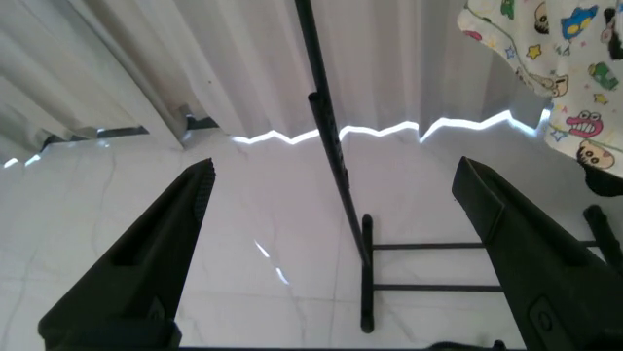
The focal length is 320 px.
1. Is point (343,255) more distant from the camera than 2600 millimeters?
No.
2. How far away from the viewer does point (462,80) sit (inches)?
The distance from the camera to point (462,80) is 45 inches.
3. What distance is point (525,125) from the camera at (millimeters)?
Relative to the camera, point (525,125) sits at a depth of 1208 millimeters.
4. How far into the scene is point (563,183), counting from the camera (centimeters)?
Seen from the camera, point (563,183) lies at a depth of 107 centimeters.
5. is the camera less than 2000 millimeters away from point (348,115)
Yes.
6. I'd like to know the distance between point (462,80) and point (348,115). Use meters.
The distance separating point (462,80) and point (348,115) is roughly 0.45 meters.
